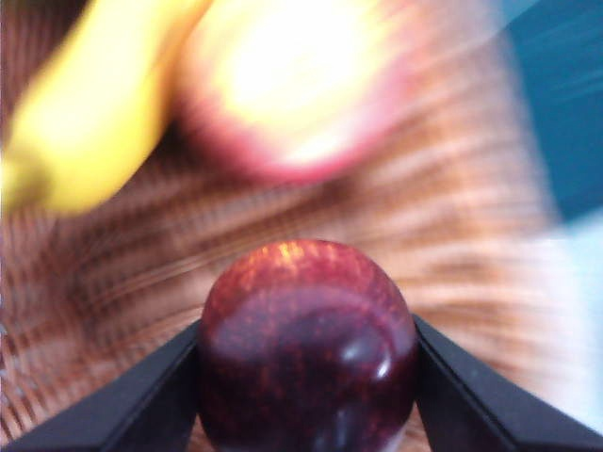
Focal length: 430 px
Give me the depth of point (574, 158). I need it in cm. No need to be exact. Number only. 23
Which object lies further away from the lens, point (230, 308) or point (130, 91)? point (130, 91)
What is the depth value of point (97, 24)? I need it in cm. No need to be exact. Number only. 13
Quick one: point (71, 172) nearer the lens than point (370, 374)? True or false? False.
